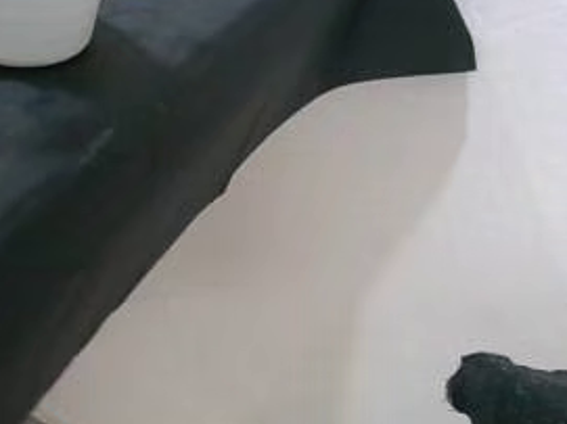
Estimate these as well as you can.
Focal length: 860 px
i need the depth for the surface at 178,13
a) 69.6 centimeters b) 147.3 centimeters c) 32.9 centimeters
c)
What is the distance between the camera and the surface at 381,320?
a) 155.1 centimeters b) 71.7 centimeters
b)
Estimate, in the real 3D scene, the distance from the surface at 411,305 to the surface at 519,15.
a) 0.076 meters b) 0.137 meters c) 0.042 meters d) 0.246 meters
d)
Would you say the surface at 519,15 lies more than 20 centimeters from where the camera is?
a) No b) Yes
b)
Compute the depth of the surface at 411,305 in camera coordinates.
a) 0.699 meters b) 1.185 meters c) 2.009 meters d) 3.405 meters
a)
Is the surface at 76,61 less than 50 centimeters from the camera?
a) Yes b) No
a)
